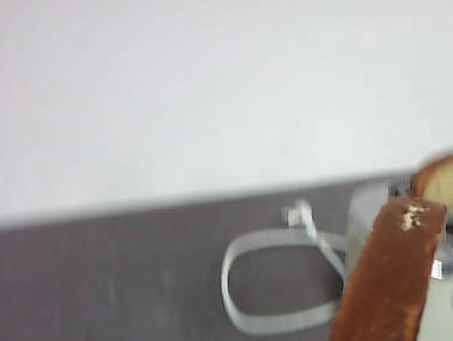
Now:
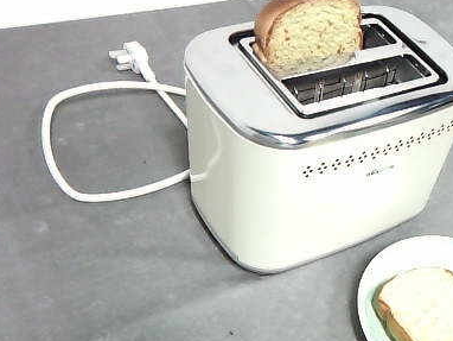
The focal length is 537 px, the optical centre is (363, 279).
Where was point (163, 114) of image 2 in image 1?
[322, 265]
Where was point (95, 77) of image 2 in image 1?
[268, 231]
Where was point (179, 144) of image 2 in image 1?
[334, 289]
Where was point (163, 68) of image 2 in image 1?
[323, 224]
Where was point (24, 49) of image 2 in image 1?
[215, 209]
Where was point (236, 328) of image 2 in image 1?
out of view
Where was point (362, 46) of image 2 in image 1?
out of view
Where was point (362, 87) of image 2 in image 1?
out of view
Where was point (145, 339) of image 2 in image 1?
out of view
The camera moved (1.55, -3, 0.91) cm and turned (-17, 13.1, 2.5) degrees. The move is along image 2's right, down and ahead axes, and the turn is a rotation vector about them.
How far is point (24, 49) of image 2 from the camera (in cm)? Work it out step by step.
In image 1: (215, 209)
Lens distortion: small
Without the rotation = (215, 209) rotated by (17, -13.1, -2.5) degrees = (41, 28)
Parallax in y = 28 - 49 = -21 px
Pixels from centre = 28 - 279 = -251 px
Depth = (focal length × move down - pixels from centre × move ahead) / parallax = (537 × (-3) - (-251) × 0.91) / (-21) = (-1611 - (-228.41)) / (-21) = -1382.59 / (-21) = 65.8 cm
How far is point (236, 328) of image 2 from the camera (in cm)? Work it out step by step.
In image 1: out of view, so can't triangulate
Estimated depth ≈ 49.7 cm
